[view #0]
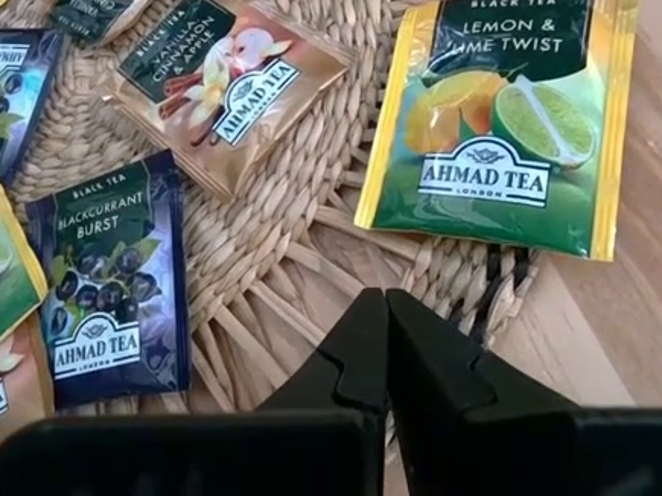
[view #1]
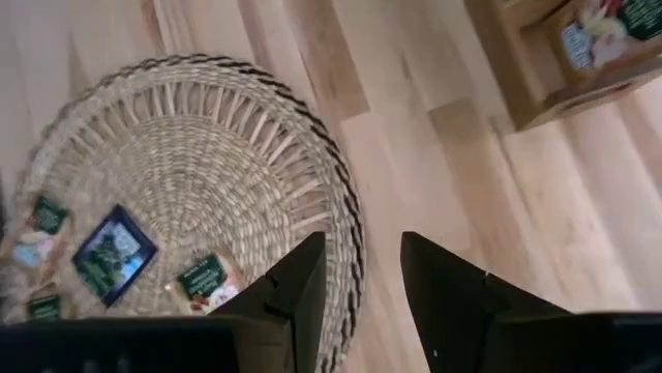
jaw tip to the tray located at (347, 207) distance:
7 in
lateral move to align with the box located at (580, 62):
Right 6 in
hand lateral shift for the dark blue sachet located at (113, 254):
Left 9 in
